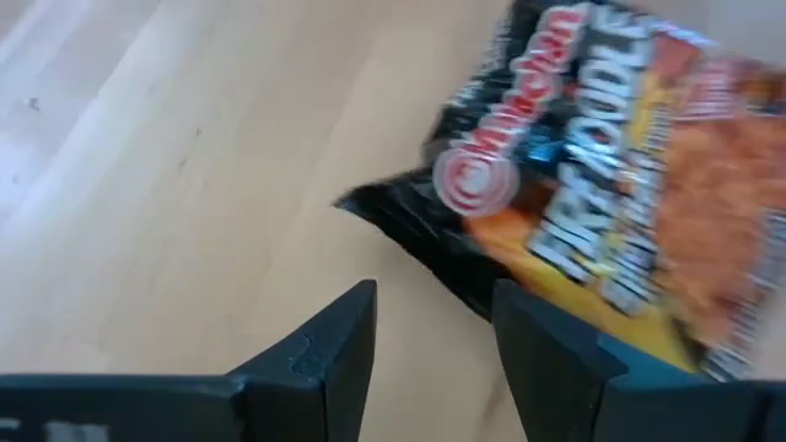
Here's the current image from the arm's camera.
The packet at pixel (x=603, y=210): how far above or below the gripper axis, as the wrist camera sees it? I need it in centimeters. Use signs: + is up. 1.7
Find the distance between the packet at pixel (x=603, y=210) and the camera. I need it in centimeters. 12.6
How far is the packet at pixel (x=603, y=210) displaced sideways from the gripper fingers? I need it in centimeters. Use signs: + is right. 5.6
